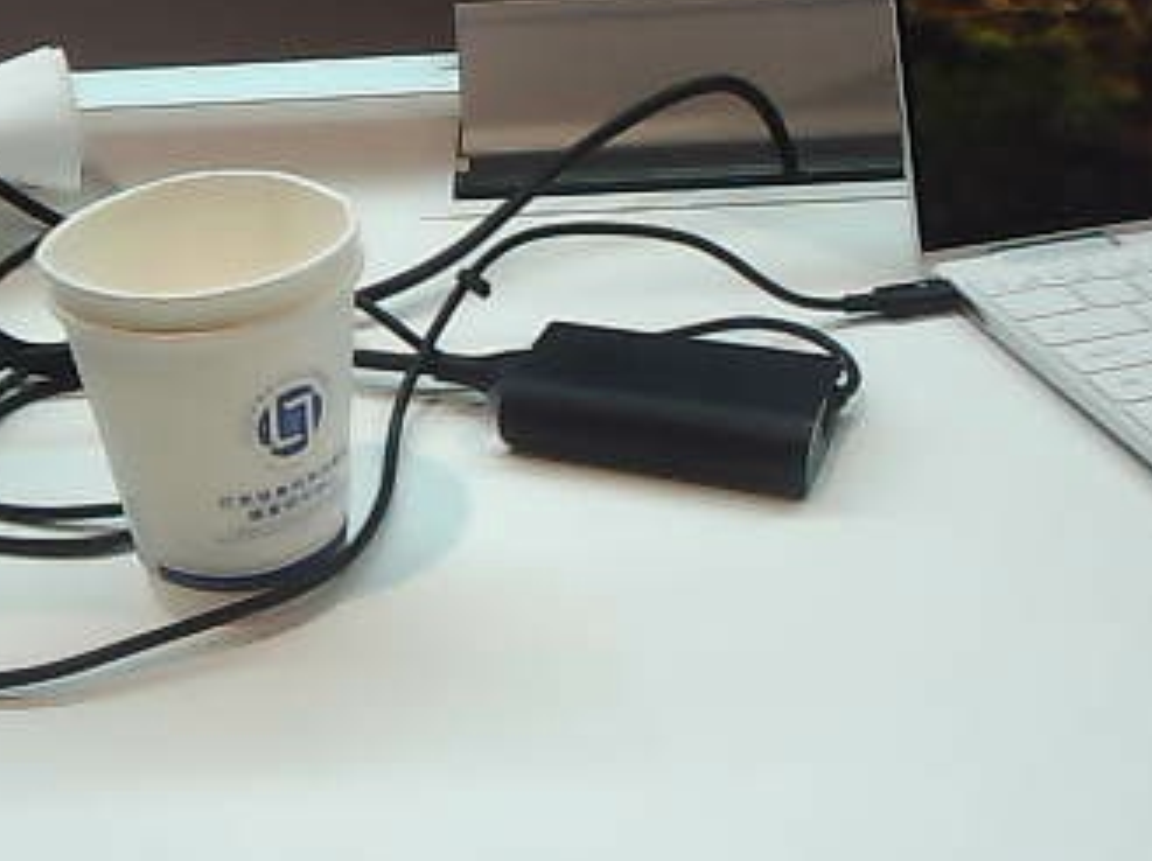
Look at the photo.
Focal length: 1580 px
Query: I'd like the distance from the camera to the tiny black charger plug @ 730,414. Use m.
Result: 0.431 metres
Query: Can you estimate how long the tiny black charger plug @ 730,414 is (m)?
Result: 0.093 metres
